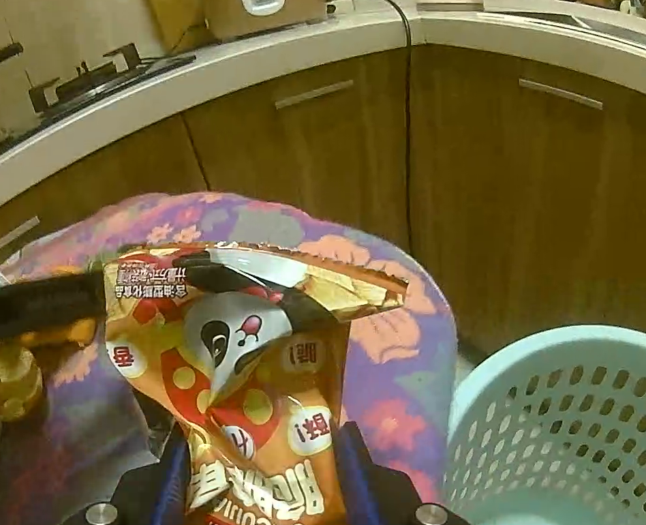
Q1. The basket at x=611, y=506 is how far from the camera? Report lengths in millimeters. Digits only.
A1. 278

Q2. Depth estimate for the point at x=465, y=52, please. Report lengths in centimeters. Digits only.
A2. 61.1

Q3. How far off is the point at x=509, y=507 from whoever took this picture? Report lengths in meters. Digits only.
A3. 0.340

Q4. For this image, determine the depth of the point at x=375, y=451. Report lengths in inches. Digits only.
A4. 6.3

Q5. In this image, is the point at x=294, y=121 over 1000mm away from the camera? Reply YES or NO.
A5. NO

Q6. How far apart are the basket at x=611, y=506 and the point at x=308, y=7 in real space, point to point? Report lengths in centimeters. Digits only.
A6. 92.0

